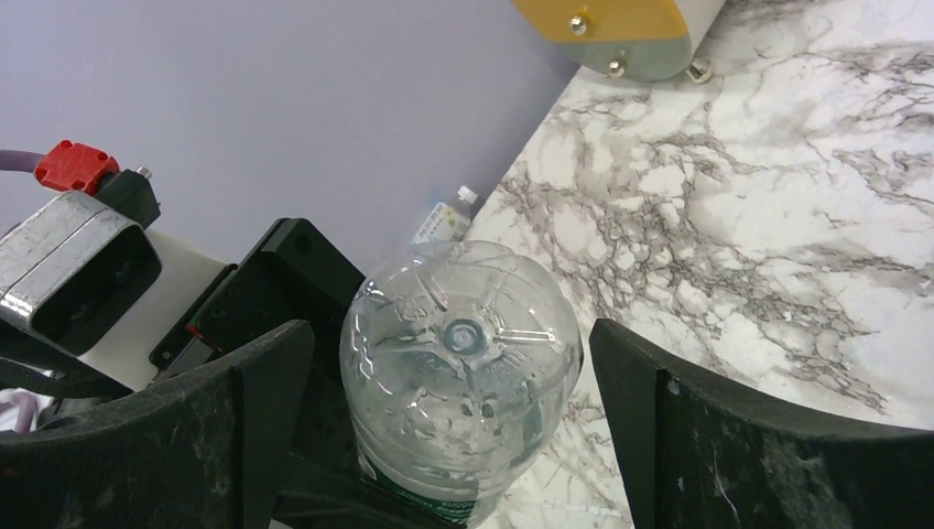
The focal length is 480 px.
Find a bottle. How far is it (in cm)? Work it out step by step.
Location: (462, 352)
Edge pixels: (346, 317), (558, 423)
Apparent size = sqrt((558 - 346)^2 + (423 - 317)^2) = 237 px
True size ≈ 6.7 cm
Depth = focal length * true size / apparent size = 480 * 6.7 / 237 = 13.6 cm
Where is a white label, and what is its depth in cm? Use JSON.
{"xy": [445, 225], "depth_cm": 74.5}
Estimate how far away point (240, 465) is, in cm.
10.1
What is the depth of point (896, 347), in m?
0.332
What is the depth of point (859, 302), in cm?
35.8
